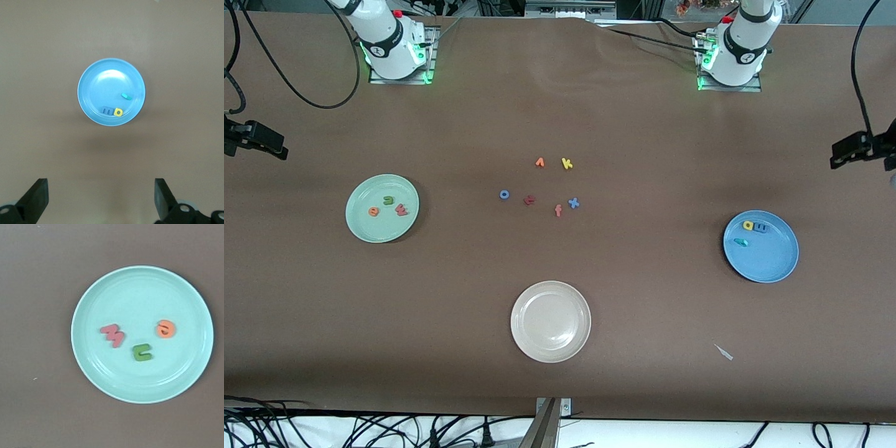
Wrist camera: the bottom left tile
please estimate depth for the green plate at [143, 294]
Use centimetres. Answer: 53.7 cm.
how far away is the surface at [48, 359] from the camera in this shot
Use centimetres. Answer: 59.2 cm.
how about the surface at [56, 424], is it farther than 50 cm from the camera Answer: Yes.
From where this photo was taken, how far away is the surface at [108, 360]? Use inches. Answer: 22.4 in.
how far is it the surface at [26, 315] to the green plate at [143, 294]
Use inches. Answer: 6.9 in.
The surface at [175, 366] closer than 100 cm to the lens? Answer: Yes.
